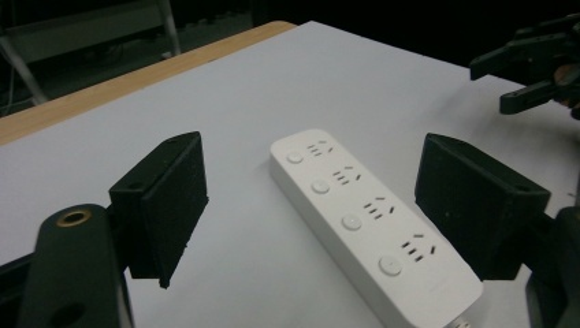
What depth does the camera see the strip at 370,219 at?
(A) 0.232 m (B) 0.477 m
(A) 0.232 m
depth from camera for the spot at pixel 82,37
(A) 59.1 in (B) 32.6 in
(A) 59.1 in
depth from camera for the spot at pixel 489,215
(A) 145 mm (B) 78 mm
(B) 78 mm
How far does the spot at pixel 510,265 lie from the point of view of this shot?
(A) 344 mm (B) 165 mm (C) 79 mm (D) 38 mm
(C) 79 mm
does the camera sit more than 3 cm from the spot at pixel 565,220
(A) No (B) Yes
(B) Yes
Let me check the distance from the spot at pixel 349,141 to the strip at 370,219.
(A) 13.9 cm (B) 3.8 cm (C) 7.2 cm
(A) 13.9 cm
